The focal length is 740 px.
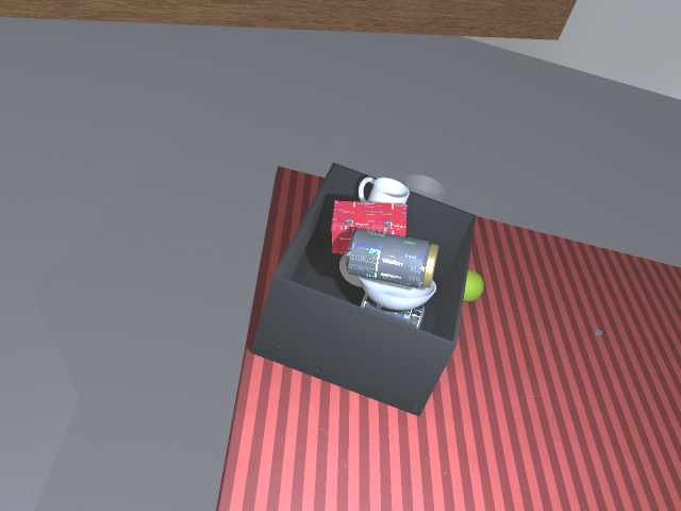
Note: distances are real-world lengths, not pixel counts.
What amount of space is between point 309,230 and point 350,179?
0.138 metres

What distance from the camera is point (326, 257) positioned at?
1488mm

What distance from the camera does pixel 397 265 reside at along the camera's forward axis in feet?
4.003

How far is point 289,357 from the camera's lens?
1.213 meters

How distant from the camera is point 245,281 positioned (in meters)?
2.740

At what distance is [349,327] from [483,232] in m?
0.691

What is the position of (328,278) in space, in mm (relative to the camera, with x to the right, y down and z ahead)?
(-24, 45, 1436)

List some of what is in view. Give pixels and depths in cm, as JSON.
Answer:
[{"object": "box", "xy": [365, 219], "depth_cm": 130.5}, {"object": "jar", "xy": [392, 258], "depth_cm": 122.0}]

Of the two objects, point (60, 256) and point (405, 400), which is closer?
point (405, 400)

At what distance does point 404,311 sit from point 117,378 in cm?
124.4

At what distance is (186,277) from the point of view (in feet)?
8.760

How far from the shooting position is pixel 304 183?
5.541 feet

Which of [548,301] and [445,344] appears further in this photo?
[548,301]

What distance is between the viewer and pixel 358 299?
1410mm

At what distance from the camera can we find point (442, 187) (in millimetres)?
1634

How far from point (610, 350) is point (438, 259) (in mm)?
398

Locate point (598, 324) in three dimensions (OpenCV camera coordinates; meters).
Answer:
(0.551, 0.147, 1.573)
